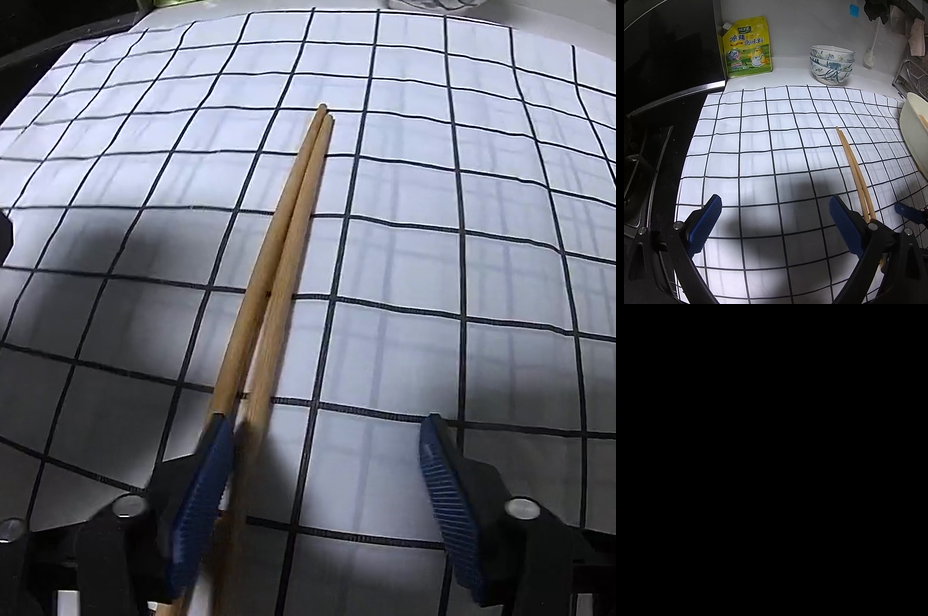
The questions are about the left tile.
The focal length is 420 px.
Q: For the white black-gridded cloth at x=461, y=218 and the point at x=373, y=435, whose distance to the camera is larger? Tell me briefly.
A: the white black-gridded cloth at x=461, y=218
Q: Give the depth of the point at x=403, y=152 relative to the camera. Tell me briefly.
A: About 0.189 meters from the camera.
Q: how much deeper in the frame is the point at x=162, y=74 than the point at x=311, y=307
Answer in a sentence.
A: It's 0.098 meters deeper.
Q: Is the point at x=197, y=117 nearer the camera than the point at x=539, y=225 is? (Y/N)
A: N
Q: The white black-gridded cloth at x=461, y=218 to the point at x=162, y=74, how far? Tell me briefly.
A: Somewhere around 0.223 meters.
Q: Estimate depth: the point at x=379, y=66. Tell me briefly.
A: Roughly 0.231 meters.
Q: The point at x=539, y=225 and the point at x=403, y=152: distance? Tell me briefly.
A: approx 0.072 meters
